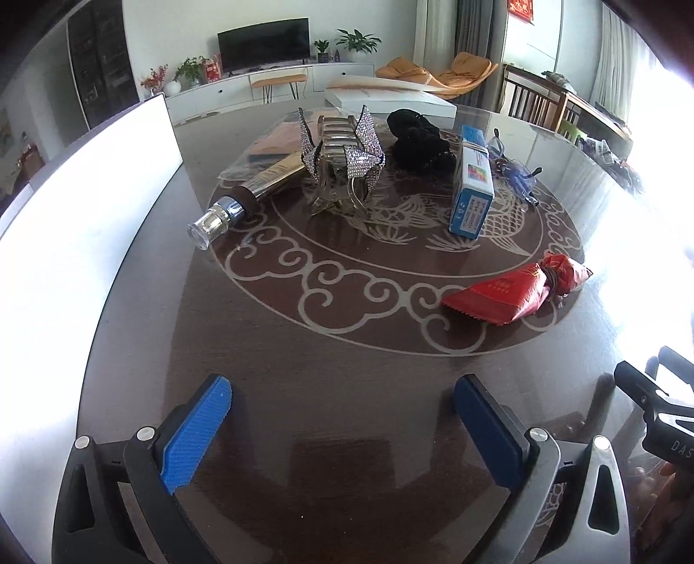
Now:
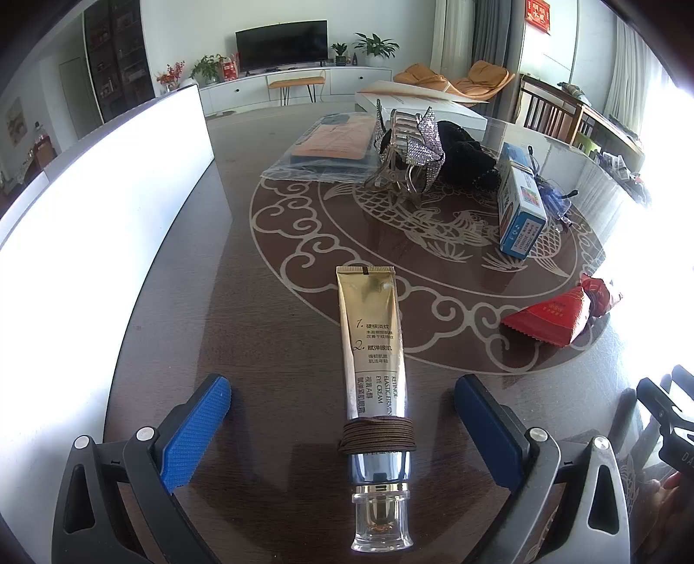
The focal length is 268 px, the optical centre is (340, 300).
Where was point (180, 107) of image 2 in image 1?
[147, 117]
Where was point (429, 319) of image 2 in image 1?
[360, 301]
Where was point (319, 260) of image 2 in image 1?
[260, 251]
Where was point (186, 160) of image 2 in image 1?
[152, 167]
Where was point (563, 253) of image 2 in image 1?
[526, 232]
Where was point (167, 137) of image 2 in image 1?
[132, 148]
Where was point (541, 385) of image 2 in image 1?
[488, 367]
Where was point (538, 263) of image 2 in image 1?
[493, 243]
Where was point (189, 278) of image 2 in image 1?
[151, 274]
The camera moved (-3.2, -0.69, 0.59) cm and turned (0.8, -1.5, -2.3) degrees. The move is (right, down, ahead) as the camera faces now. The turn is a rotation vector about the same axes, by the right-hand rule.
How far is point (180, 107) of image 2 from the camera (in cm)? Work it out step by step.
In image 1: (147, 117)
Lens distortion: too large to triangulate
Estimated depth ≈ 15.3 cm
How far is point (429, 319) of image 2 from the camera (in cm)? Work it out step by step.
In image 1: (360, 301)
Lens distortion: small
Without the rotation = (360, 301) rotated by (-0.8, 1.5, 2.3) degrees = (367, 306)
Disparity in x = 367 - 429 = -62 px
Pixels from centre = 367 - 340 = 27 px
Depth = (focal length * move right - pixels from centre * move ahead) / disparity = (268 * (-3.2) - 27 * 0.59) / (-62) = (-857.6 - 15.93) / (-62) = -873.53 / (-62) = 14.1 cm
